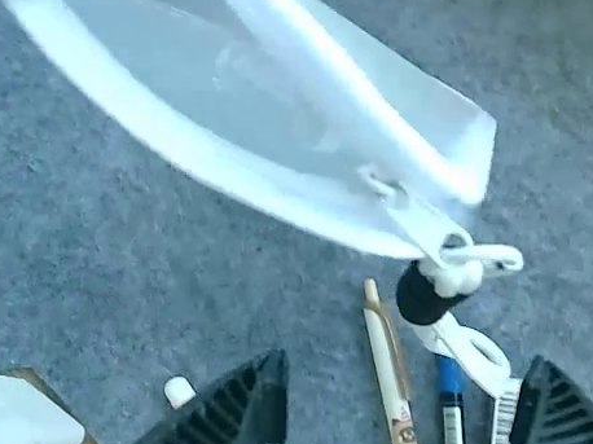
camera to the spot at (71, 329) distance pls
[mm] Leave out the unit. 282
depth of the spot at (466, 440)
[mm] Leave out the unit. 247
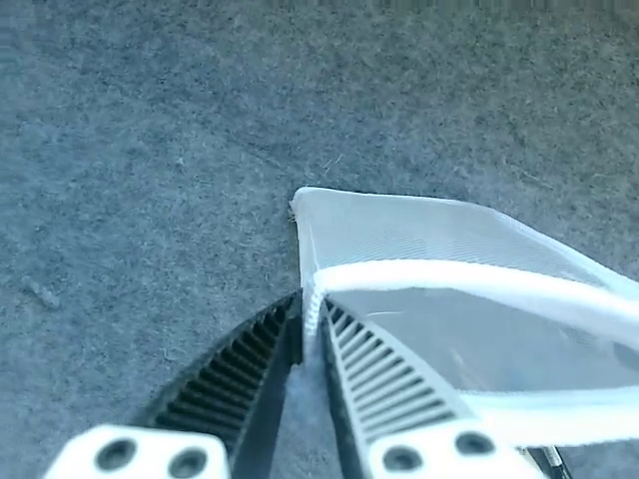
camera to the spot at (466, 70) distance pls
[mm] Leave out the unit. 337
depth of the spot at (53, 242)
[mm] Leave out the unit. 302
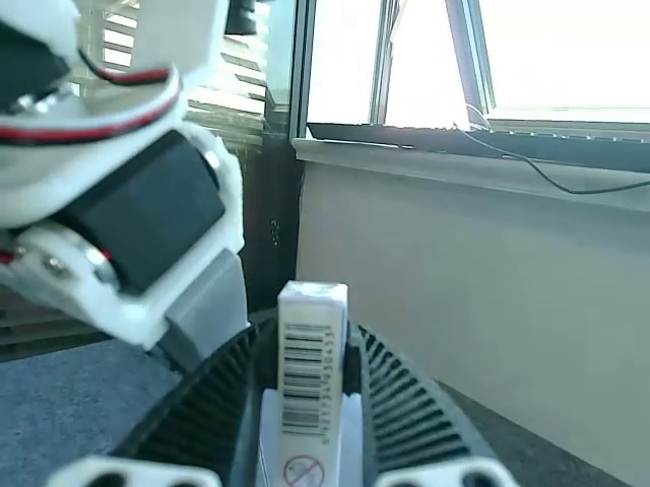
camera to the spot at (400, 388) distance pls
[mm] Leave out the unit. 99
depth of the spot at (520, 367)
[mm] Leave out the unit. 473
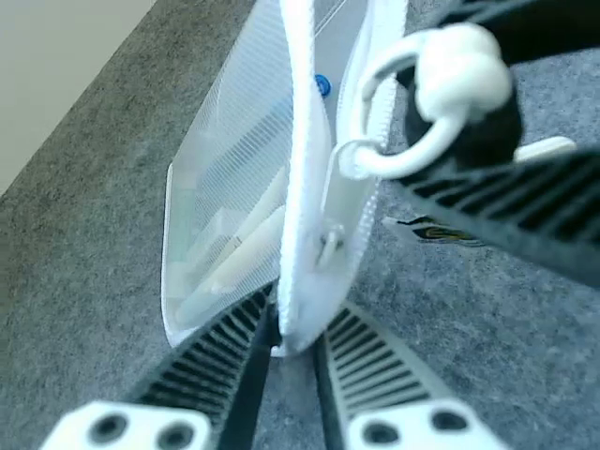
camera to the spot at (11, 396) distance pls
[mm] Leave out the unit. 290
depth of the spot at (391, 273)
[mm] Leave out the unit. 222
